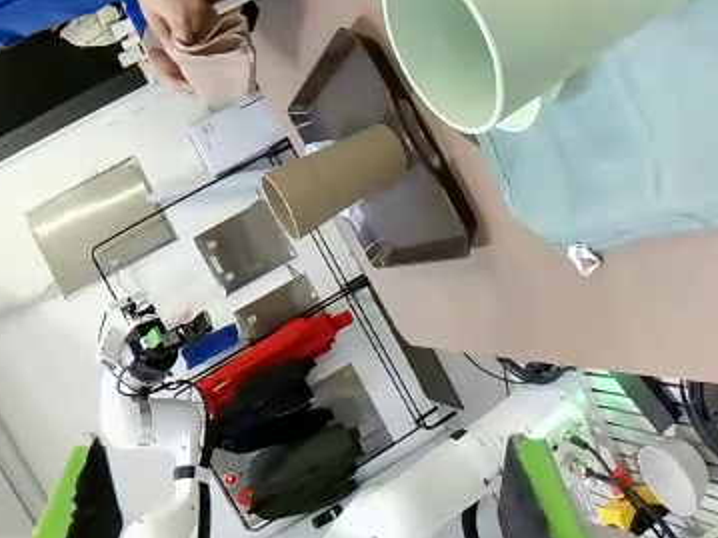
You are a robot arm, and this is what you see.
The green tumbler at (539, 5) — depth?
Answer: Roughly 11.4 in from the viewpoint.
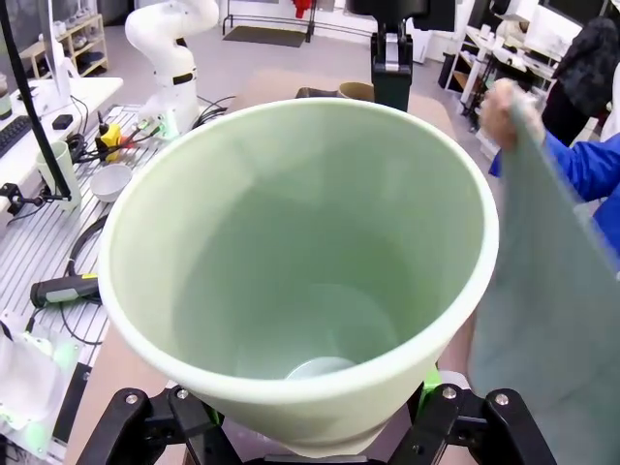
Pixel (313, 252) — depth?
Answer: Roughly 5.7 in from the viewpoint.
